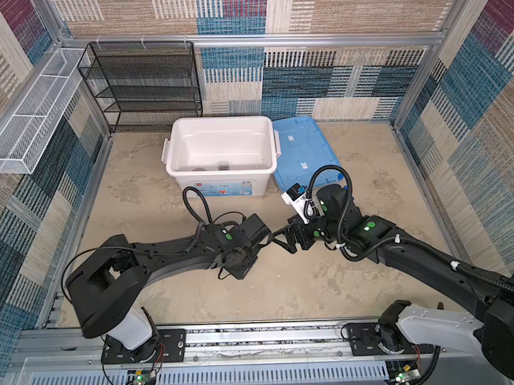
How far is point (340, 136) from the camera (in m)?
1.206
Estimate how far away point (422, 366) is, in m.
0.708
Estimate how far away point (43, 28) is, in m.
0.899
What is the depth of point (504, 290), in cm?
44.0
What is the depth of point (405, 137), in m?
1.236
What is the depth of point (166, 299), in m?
0.814
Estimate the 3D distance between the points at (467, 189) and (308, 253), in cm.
56.6
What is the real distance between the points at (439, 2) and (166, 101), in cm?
95.8
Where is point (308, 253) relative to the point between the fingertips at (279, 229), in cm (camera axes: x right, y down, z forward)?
5.7, 3.5, -9.1
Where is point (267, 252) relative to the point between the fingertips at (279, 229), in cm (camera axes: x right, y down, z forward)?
-2.2, 9.8, 11.3
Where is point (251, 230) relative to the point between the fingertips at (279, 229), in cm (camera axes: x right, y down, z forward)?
-7.9, -3.1, -13.4
